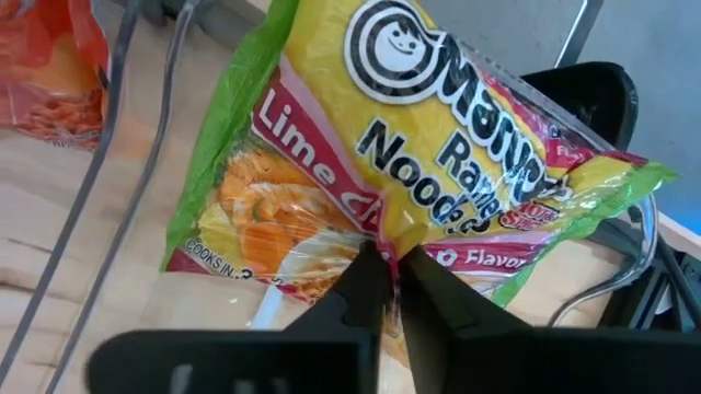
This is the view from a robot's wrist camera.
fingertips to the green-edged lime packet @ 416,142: 4 centimetres
